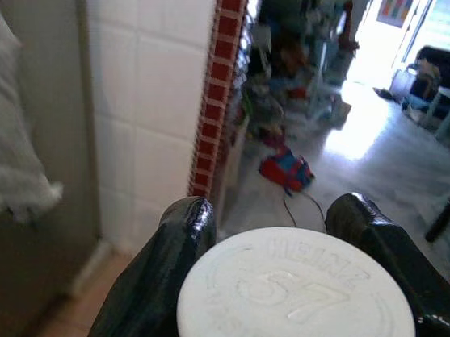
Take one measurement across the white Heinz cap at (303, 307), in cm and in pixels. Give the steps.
Actual span ≈ 4.0 cm
Edges: (178, 307), (408, 307)
Apparent span = 408 − 178 = 230 px
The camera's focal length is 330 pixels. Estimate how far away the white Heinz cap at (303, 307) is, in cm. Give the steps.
Depth = focal length × actual span / apparent span = 330 × 4.0 / 230 = 5.7 cm
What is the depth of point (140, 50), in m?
0.773
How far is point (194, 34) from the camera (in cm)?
73.2
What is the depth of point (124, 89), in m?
0.827
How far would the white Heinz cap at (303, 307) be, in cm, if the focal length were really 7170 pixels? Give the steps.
Depth = focal length × actual span / apparent span = 7170 × 4.0 / 230 = 124.7 cm
